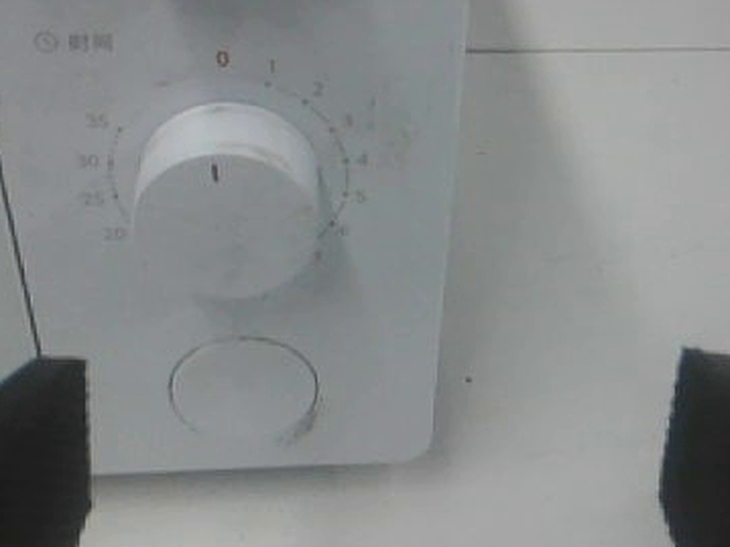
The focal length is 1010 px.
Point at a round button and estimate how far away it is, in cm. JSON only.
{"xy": [240, 387], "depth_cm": 24.9}
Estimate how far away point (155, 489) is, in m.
0.282
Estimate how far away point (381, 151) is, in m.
0.211
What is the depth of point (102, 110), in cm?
20.2
